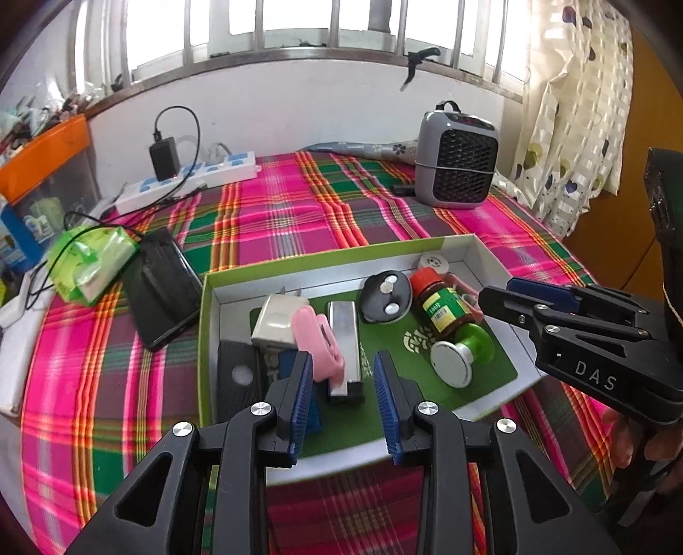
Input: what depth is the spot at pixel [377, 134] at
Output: 47.9 centimeters.
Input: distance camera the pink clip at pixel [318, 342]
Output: 14.7 centimeters.
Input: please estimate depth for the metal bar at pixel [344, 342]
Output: 17.1 centimeters.
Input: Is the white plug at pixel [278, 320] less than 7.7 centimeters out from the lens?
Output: No.
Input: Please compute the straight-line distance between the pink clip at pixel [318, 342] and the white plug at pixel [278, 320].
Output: 3.6 centimeters.
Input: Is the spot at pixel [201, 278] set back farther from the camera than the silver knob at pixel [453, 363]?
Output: Yes.
